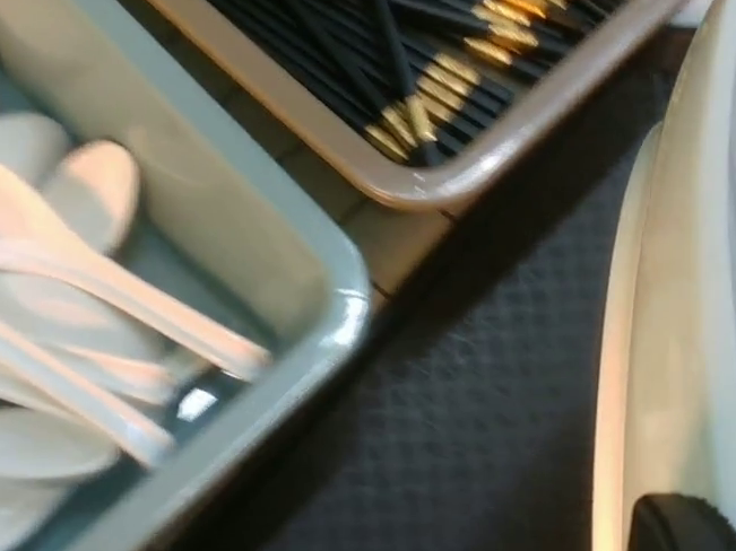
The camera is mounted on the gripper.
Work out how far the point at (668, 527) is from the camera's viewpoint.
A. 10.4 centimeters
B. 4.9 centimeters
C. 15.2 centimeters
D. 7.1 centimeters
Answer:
A
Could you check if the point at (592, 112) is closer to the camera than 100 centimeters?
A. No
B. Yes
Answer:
B
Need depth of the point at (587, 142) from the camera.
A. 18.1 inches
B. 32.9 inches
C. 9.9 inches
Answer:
A
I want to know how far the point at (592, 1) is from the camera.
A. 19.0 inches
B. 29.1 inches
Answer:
A
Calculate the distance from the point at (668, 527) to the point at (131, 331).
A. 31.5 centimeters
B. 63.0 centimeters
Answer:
A
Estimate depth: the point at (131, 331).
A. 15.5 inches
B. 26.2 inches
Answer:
A
